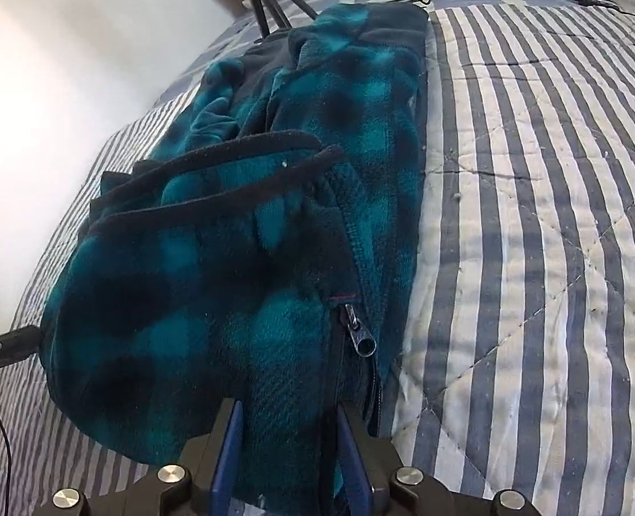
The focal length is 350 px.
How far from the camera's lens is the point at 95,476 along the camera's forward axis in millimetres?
180

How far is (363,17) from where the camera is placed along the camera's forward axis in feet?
0.926

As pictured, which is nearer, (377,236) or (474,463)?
(474,463)

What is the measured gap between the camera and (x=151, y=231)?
0.144 m

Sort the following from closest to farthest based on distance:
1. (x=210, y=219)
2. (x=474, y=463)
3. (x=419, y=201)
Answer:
(x=474, y=463) → (x=210, y=219) → (x=419, y=201)

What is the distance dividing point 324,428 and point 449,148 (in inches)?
7.27

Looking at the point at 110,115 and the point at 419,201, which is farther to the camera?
the point at 110,115

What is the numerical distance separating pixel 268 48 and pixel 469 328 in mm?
435

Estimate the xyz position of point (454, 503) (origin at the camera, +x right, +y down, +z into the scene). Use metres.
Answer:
(0.032, 0.052, 0.059)

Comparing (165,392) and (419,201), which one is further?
(419,201)

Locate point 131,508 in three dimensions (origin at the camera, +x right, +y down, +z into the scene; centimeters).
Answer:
(-3.8, 5.1, 5.1)

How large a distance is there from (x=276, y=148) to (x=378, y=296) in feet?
0.254

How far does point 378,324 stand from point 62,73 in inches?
29.33

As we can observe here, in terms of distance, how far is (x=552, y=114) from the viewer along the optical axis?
0.625 feet

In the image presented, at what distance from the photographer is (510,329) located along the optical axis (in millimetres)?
133

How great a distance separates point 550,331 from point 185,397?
0.159 m

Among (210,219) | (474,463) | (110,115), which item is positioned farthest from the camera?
(110,115)

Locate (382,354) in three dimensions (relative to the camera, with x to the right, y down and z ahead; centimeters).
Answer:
(2.8, 4.0, 14.3)

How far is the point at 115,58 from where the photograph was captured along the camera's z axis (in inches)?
23.24

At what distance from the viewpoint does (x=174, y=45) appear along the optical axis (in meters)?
0.721

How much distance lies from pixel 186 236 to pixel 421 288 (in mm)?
110

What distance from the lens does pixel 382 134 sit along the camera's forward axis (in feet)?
0.656

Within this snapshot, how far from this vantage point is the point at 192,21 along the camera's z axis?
0.760 metres
